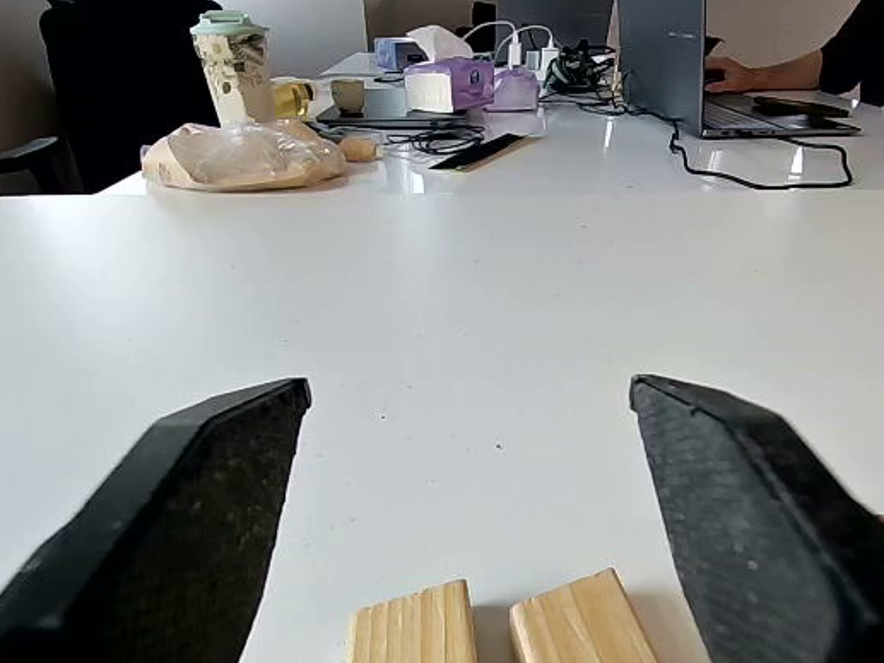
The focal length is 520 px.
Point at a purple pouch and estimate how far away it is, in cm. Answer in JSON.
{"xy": [495, 84], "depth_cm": 87.0}
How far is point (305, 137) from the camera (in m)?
0.58
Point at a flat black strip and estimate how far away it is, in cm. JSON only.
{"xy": [481, 149], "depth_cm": 66.1}
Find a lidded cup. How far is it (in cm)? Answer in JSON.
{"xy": [233, 58], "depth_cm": 61.6}
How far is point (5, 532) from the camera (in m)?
0.19
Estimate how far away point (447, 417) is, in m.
0.24
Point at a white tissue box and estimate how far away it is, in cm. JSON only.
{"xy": [440, 88], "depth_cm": 75.9}
